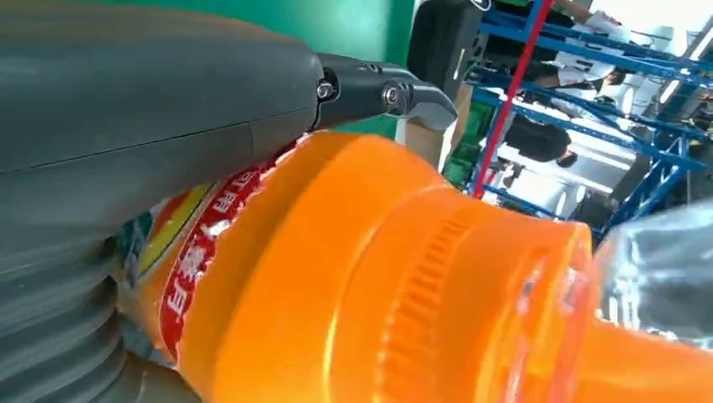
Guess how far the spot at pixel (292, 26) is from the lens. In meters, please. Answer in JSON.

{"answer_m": 0.460}

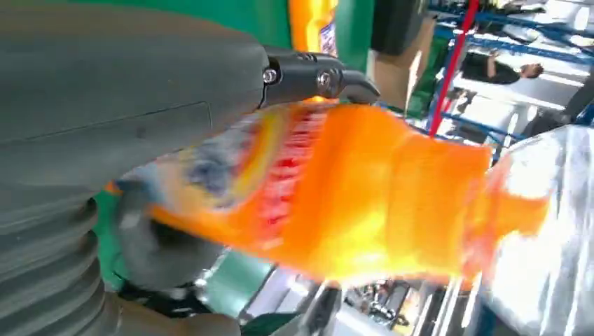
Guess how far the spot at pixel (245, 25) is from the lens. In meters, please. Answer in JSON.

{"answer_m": 0.401}

